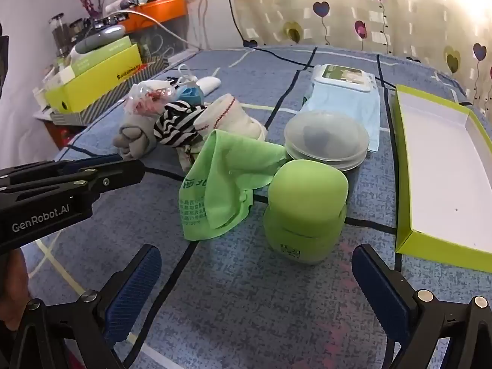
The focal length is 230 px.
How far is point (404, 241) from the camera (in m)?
0.142
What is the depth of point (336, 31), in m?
0.495
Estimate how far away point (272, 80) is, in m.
0.391
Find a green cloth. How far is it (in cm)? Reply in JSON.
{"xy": [231, 166], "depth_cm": 16.7}
